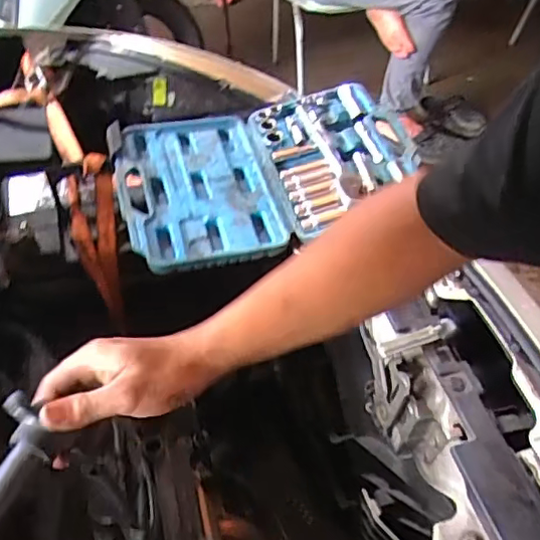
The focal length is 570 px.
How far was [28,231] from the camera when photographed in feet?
2.422

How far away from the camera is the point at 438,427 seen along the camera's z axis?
1.913 ft

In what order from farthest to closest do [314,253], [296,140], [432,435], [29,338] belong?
[296,140] > [29,338] > [432,435] > [314,253]

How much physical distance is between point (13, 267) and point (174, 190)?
8.76 inches

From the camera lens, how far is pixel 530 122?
322 millimetres

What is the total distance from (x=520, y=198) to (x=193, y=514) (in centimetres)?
45.6

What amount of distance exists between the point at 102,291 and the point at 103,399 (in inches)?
16.11

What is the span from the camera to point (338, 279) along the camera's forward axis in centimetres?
43.9

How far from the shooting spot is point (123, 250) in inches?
30.18

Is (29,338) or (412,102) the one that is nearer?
(29,338)

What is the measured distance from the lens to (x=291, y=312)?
17.37 inches

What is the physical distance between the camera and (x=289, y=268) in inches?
17.72

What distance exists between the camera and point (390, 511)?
68.8 centimetres

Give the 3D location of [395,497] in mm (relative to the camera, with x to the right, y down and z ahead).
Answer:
(145, 263, 685)

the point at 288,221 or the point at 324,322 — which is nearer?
the point at 324,322

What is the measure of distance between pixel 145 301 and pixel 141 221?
0.174 meters

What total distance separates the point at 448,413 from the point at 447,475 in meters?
0.058

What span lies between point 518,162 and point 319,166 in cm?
44.0

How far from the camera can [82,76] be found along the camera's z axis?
92.2 cm

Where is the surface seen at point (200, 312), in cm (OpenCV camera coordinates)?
(-10.4, 6.2, 85.6)

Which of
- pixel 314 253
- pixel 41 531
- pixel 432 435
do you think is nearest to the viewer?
pixel 314 253

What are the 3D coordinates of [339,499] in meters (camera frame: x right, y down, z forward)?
(0.091, 0.301, 0.774)

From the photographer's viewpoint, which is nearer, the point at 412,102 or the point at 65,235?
the point at 65,235
